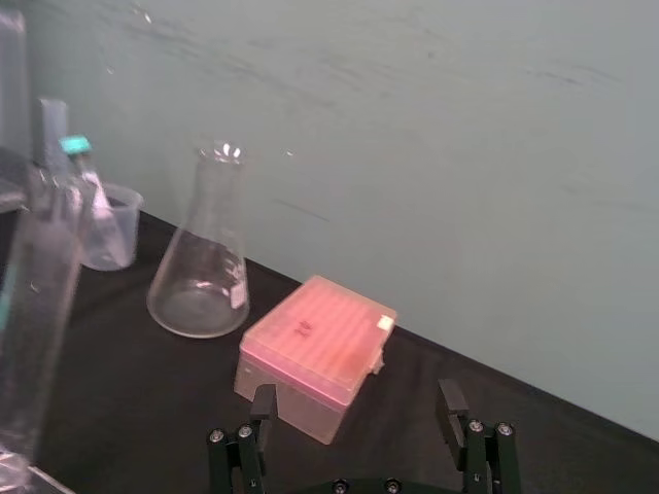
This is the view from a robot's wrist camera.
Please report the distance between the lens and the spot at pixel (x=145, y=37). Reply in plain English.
Estimated at 722 mm.
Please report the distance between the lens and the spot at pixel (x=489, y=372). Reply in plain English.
Estimated at 417 mm.
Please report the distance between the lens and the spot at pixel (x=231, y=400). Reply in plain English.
Estimated at 293 mm.
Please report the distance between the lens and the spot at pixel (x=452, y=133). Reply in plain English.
Estimated at 597 mm.
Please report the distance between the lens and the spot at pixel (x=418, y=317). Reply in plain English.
Estimated at 714 mm.
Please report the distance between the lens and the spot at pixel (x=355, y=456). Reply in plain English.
Estimated at 283 mm.
